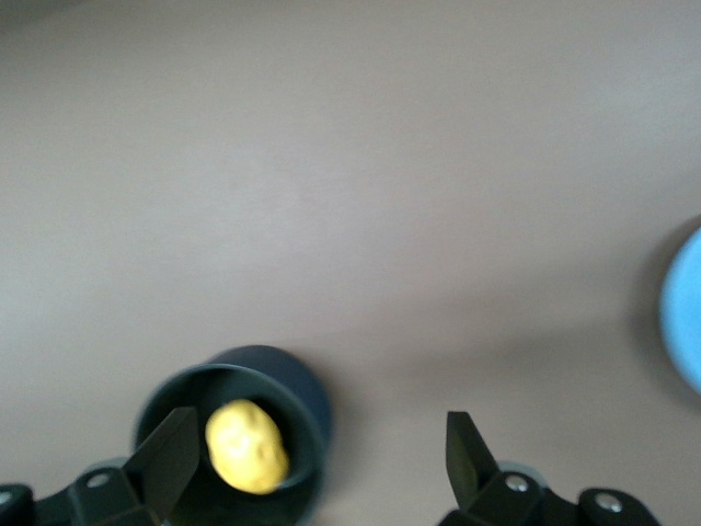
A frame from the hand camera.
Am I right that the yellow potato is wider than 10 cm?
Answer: no
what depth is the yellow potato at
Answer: 37.7 cm
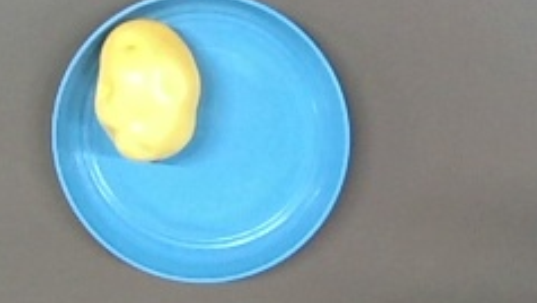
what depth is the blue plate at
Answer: 61.3 cm
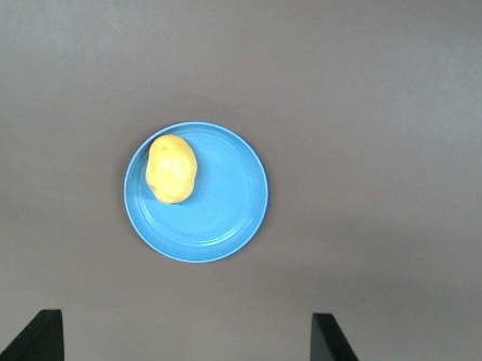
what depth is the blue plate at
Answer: 61.3 cm
